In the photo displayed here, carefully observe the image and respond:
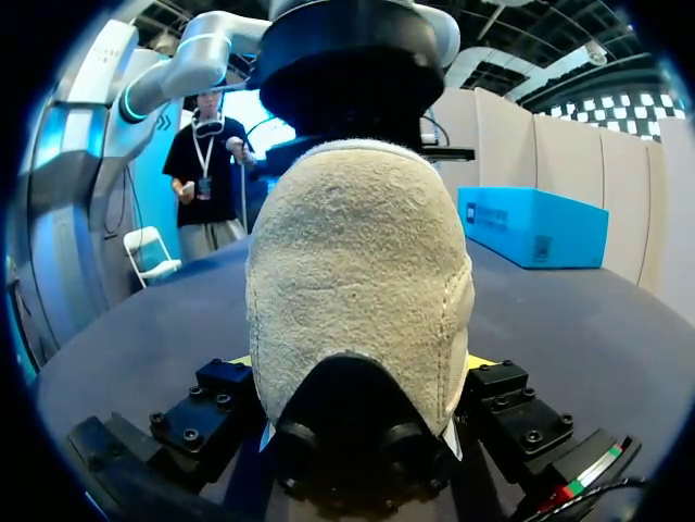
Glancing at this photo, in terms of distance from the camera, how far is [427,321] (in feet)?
0.19

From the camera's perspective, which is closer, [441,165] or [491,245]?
[491,245]

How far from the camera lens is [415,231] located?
0.06 metres

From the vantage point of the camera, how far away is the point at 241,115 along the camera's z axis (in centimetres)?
135.2

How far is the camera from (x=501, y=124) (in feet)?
4.64

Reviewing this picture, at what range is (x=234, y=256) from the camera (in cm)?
41.6

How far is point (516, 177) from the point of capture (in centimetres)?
159.5

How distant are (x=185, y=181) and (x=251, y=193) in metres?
0.97

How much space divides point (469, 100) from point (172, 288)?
7.086ft

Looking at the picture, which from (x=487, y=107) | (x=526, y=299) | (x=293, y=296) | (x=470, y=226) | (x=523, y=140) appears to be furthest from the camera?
(x=523, y=140)

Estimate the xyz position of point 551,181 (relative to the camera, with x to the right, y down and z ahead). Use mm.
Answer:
(1828, -841, 1542)

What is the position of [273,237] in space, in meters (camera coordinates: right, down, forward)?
(-0.026, -0.009, 0.063)

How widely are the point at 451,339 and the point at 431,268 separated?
0.02 meters

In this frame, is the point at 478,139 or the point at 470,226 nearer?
the point at 470,226

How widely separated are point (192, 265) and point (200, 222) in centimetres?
85.8

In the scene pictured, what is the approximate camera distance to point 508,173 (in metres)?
1.57

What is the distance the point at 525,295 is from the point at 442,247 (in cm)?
25.9

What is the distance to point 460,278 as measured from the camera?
0.07 meters

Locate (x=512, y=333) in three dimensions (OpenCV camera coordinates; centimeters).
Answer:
(13.4, 5.9, 16.9)

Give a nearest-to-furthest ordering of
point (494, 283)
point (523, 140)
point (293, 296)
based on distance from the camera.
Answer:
point (293, 296), point (494, 283), point (523, 140)

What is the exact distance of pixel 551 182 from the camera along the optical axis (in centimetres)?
154.7

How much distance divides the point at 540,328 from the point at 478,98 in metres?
2.00
